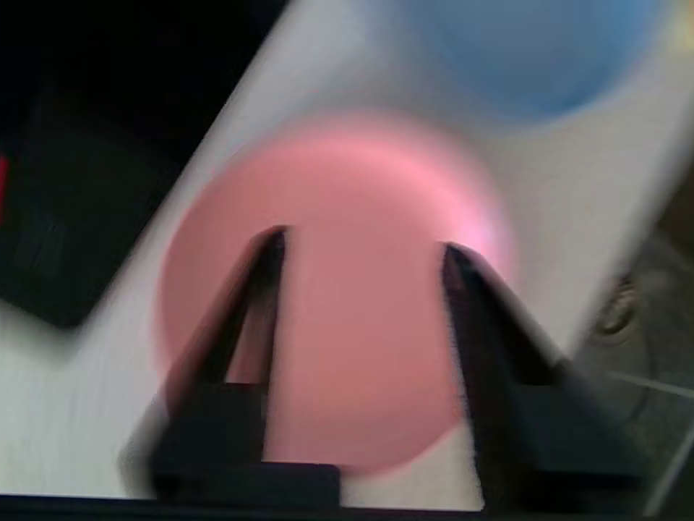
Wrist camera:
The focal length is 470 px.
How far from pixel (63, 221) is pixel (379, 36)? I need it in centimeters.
21.8 cm.
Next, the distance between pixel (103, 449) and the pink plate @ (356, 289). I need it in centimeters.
17.4 cm.
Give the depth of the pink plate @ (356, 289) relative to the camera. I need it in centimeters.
29.2 cm.
